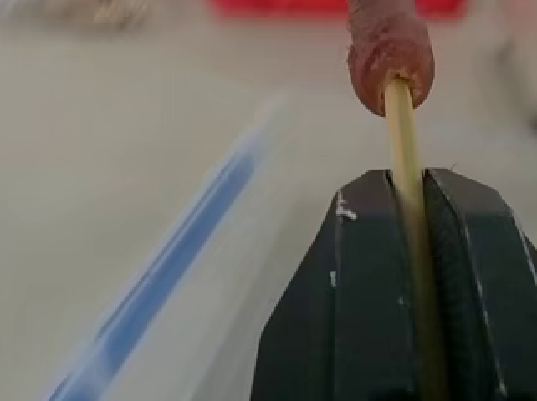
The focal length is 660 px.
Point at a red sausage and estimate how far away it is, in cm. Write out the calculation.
Location: (388, 34)
Opposite edges: (350, 31), (419, 16)
Size in the image = √((419 - 350)² + (31 - 16)²) = 71 px
Actual size ≈ 1.4 cm
Distance = focal length × actual size / size in the image = 660 × 1.4 / 71 = 13.0 cm
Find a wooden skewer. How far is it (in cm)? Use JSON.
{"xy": [407, 171], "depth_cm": 9.4}
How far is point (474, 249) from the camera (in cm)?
7.1
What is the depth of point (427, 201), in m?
0.09
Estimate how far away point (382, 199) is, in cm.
8.2
